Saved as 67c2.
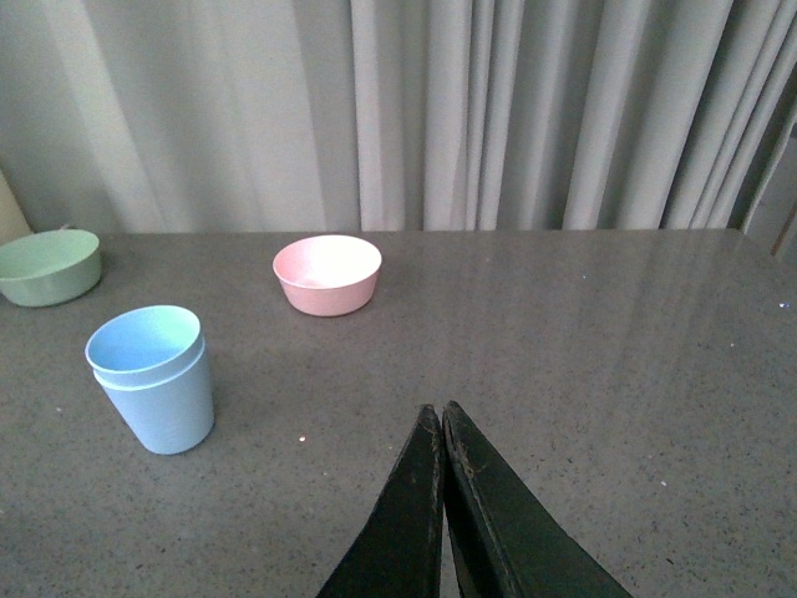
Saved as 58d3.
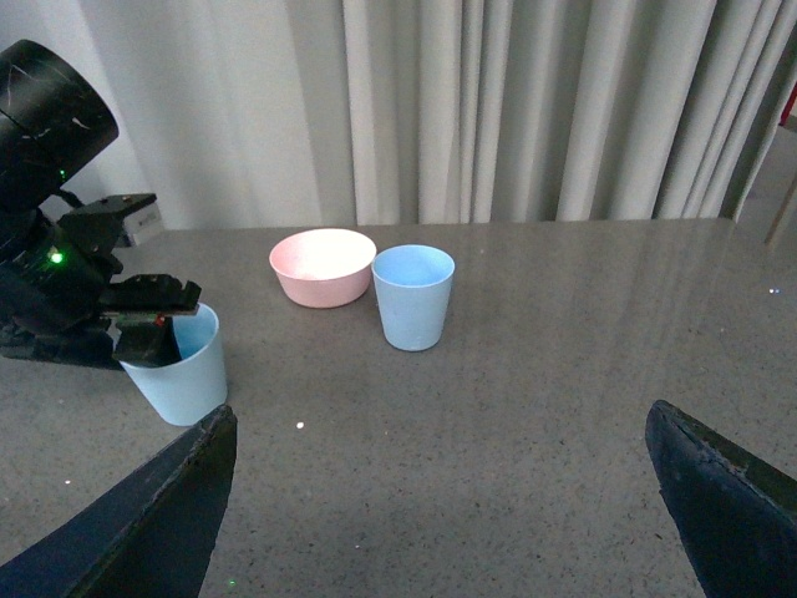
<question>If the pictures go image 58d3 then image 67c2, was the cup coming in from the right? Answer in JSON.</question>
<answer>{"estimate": "yes"}</answer>
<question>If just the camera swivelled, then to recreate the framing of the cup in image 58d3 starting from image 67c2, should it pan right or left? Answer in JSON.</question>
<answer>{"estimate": "left"}</answer>
